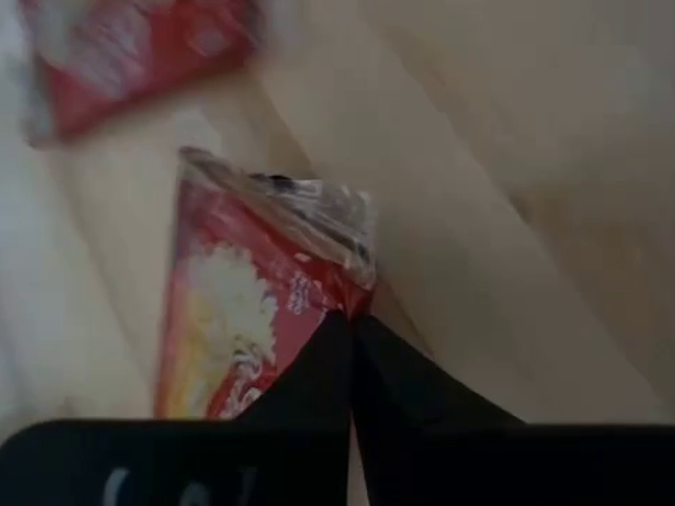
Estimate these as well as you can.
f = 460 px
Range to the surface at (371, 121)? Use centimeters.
15.1 cm or so.
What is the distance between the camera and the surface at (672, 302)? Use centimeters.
I'd estimate 11.3 cm.
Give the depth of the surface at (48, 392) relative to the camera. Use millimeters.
Maybe 258 mm.
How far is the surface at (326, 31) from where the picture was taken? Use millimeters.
158 mm or so.
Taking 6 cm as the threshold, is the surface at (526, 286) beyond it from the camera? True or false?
True
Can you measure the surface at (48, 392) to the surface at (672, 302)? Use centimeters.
Straight line: 29.9 cm.
